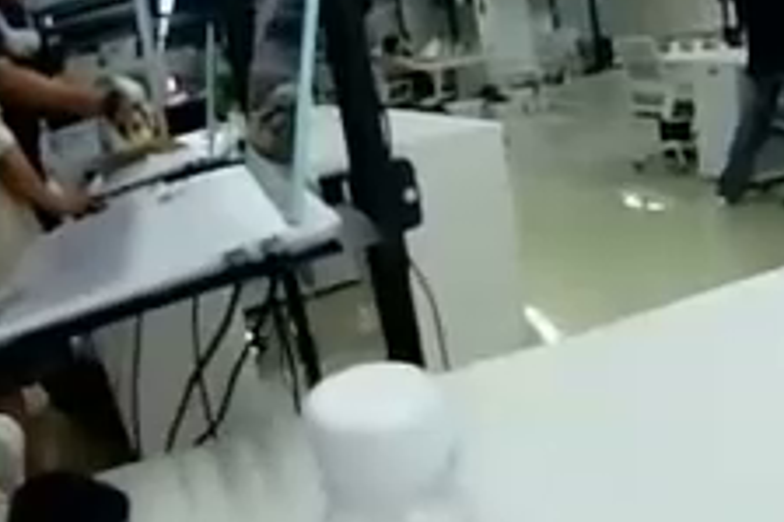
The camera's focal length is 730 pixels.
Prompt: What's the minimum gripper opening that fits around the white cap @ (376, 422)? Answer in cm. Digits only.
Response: 3.2

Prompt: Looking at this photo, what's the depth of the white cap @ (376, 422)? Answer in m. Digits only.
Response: 0.157

